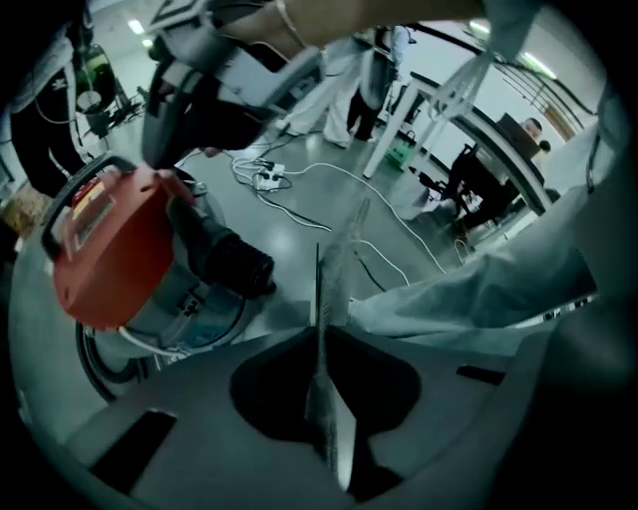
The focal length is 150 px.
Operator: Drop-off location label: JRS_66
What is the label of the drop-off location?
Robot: JRS_66
Operator: Where along the depth axis is the floor at pixel [289, 243], counting from the camera? Use cm. Return JSON.
Robot: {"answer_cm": 61.5}
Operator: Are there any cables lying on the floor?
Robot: Yes, there are cables on the floor.
Operator: Measure how much further back the spot at [391, 262] is relative to the spot at [378, 319]. Use cm. Return JSON.
Robot: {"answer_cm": 33.2}
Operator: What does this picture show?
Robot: It shows a wide-angle view of a workroom with a red-topped machine that looks like a vacuum cleaner, cables on the floor and people in the background.
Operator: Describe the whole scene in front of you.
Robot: A fisheye view shows an indoor room with a grey floor, where white cables run to a power strip. On the left is a rounded machine with a red-orange top and a black hose fitting, with a gripper-like device and someone's arm above it. Several people are in the background, and the gripper's own jaws are at the bottom of the view.
